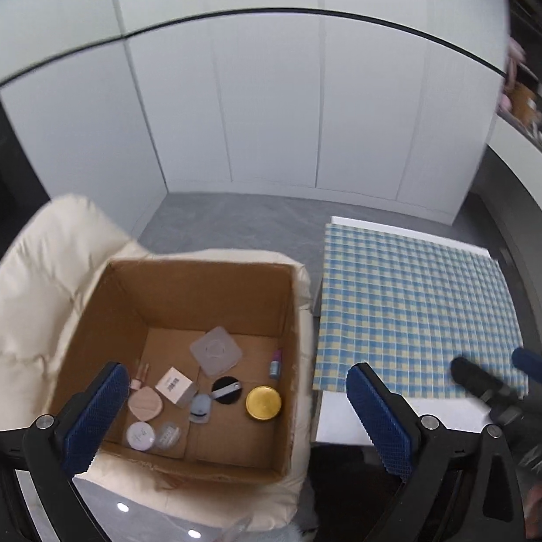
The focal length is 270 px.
Width of the white carton at (175, 384) please. (Unit: cm) Answer: The true width of the white carton at (175, 384) is 6.3 cm.
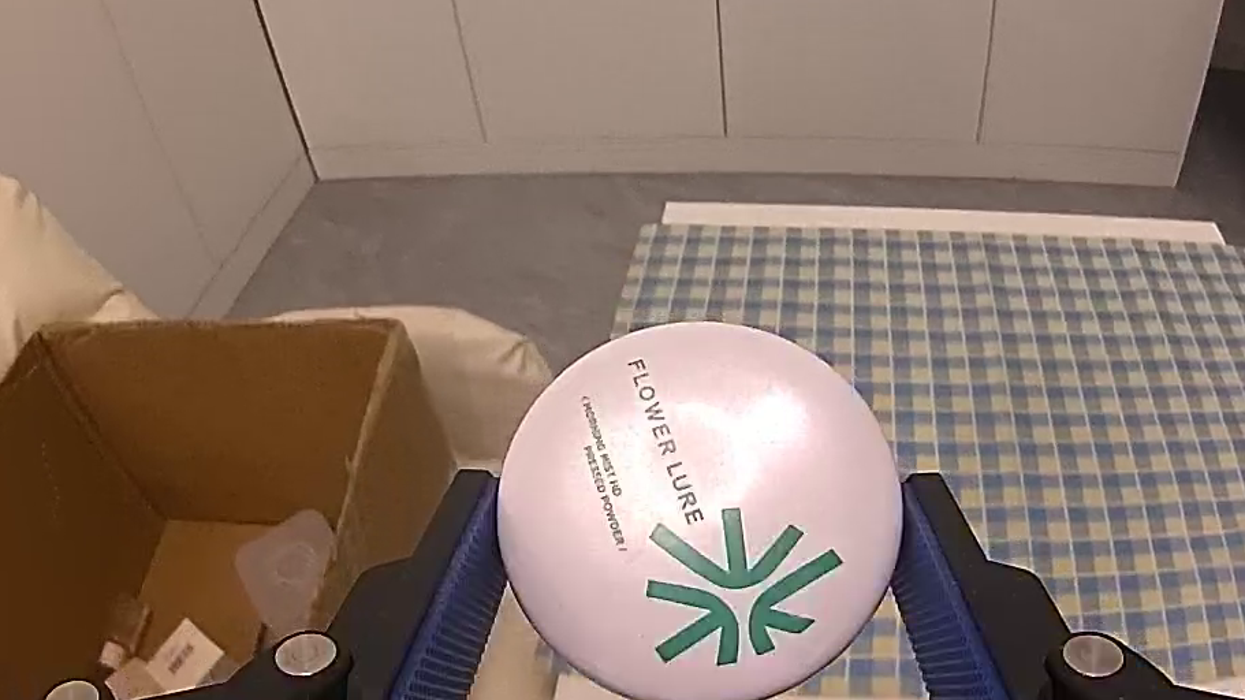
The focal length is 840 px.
Width of the powder compact at (699, 516) please. (Unit: cm) Answer: The true width of the powder compact at (699, 516) is 5.3 cm.
